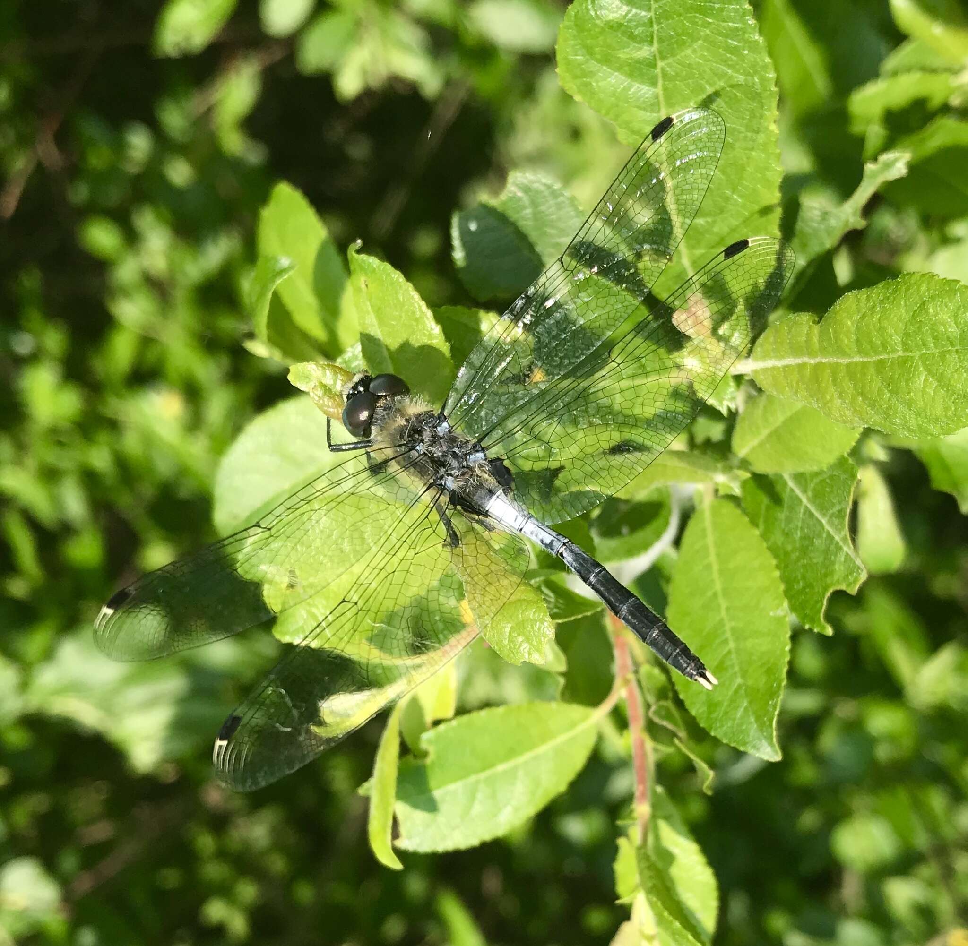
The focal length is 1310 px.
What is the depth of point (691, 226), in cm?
10.8
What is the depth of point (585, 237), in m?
0.11
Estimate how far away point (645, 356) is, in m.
0.12
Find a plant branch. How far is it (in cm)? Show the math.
Position in the image: (634, 725)
Opposite edges: (615, 616), (643, 840)
Apparent size = √((643 − 615)² + (840 − 616)²) = 226 px
Real size ≈ 1.9 cm
Depth = focal length × real size / apparent size = 1310 × 1.9 / 226 = 11.0 cm
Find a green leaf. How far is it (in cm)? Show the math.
Position in the image: (731, 627)
Opposite edges: (713, 501), (754, 754)
Apparent size = √((754 − 713)² + (754 − 501)²) = 256 px
Real size ≈ 2.1 cm
Depth = focal length × real size / apparent size = 1310 × 2.1 / 256 = 10.7 cm
